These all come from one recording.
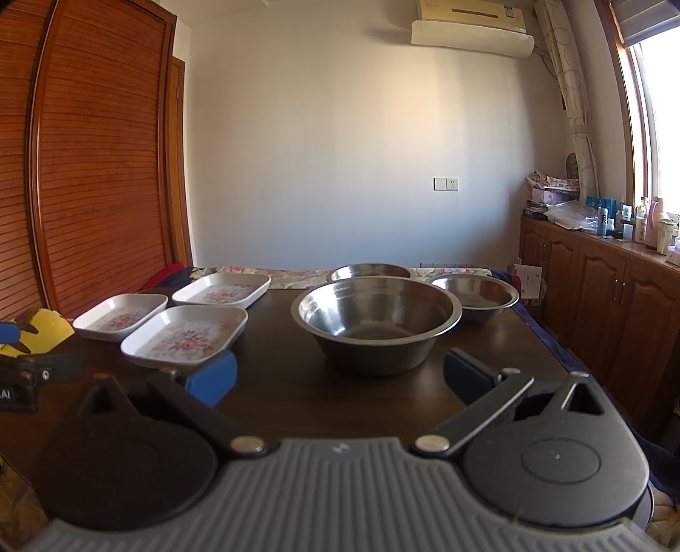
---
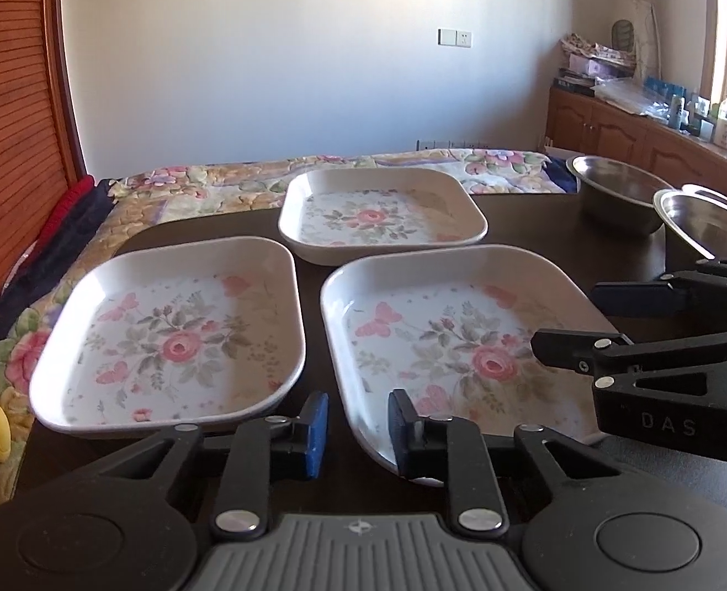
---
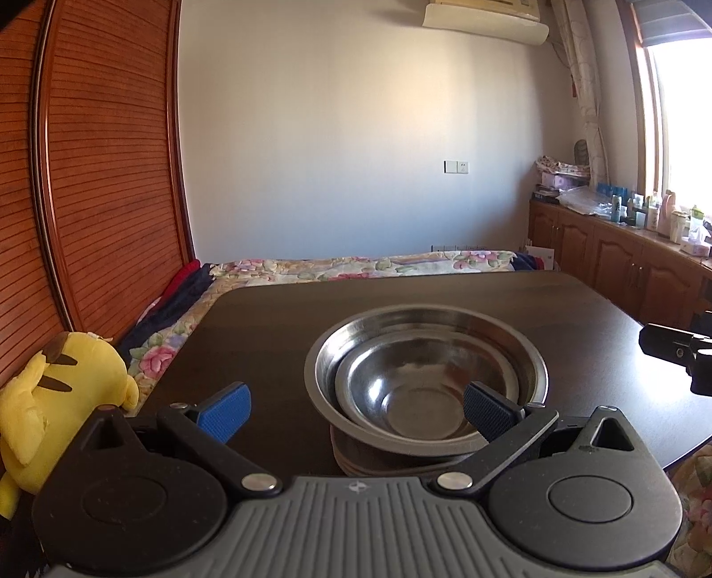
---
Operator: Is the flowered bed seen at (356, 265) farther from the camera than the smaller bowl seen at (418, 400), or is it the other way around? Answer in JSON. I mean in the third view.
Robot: {"value": "flowered bed"}
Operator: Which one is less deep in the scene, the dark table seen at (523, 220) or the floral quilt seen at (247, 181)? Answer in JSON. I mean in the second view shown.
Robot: {"value": "dark table"}
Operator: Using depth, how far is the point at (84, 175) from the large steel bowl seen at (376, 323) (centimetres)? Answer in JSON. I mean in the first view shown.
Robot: {"value_cm": 107.2}
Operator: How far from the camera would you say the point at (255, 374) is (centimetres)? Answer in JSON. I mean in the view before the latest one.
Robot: {"value_cm": 19.5}
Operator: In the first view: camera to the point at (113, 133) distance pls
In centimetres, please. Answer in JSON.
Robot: {"value_cm": 85.6}
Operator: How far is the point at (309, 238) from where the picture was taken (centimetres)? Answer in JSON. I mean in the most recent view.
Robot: {"value_cm": 221.8}
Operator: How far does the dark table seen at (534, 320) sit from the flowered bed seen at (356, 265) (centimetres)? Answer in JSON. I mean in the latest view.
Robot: {"value_cm": 111.1}
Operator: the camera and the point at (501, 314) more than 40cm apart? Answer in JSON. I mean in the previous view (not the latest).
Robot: {"value": false}
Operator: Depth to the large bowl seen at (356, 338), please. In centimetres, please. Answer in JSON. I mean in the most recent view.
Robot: {"value_cm": 28.2}
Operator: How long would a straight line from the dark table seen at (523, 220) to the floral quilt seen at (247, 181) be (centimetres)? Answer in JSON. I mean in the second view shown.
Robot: {"value_cm": 96.7}
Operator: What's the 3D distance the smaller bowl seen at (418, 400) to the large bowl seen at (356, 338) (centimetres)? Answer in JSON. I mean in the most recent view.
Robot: {"value_cm": 7.4}
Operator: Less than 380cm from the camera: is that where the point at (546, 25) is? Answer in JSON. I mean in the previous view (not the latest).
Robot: {"value": true}
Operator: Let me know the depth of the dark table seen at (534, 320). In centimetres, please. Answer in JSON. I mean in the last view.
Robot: {"value_cm": 42.1}
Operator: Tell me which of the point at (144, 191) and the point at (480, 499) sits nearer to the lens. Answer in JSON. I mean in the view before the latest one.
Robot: {"value": "point at (480, 499)"}
